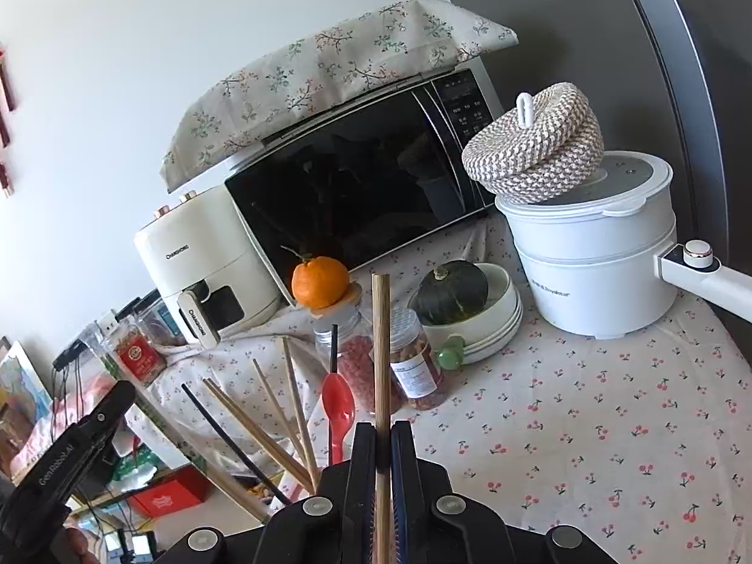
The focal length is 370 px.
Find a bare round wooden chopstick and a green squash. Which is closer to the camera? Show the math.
Bare round wooden chopstick: at (273, 448), depth ≈ 31.0 cm
Green squash: at (454, 290), depth ≈ 47.1 cm
Comparison: 31.0 < 47.1
Answer: bare round wooden chopstick
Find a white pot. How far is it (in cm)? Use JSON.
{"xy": [602, 258], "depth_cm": 33.8}
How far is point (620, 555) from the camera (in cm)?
21.6
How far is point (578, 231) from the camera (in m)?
0.332
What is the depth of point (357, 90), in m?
0.474
